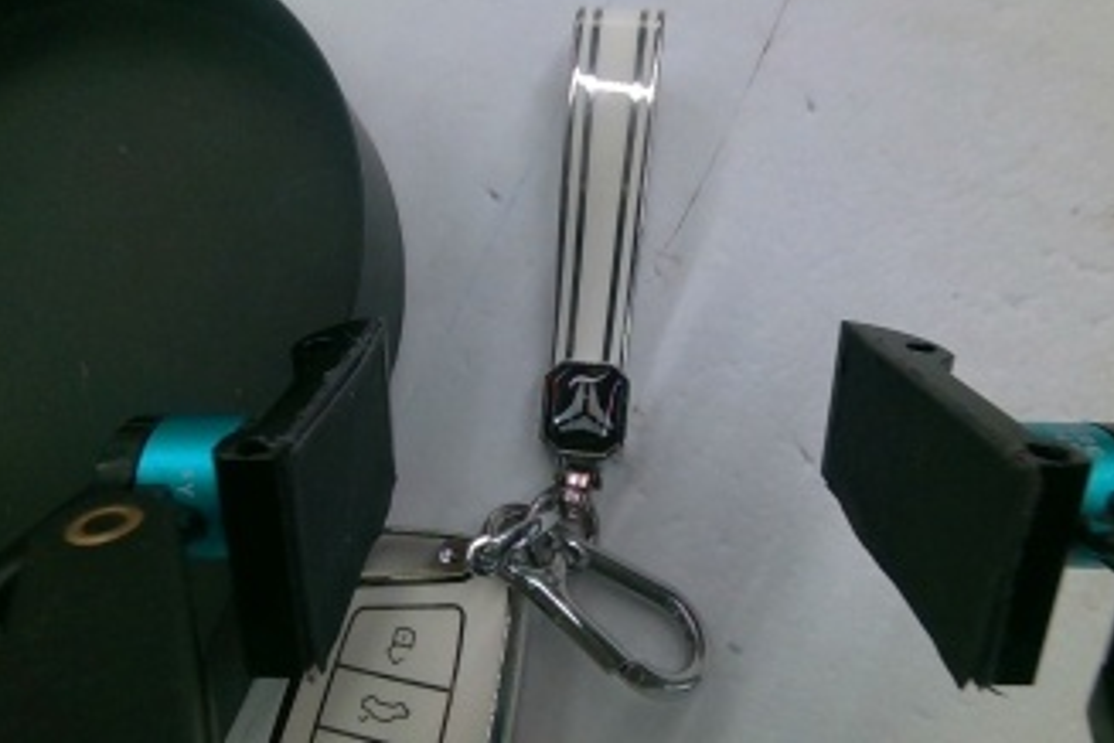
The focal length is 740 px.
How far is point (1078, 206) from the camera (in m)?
0.151
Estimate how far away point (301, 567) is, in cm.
7.2
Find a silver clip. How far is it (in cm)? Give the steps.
Pixel: (526, 550)
Edge pixels: (490, 516), (701, 673)
Size in pixels = √((701 - 490)² + (673 - 516)²) = 263 px
True size ≈ 4.8 cm
Depth = focal length × true size / size in pixels = 740 × 4.8 / 263 = 13.5 cm
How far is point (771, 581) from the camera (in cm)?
14.0
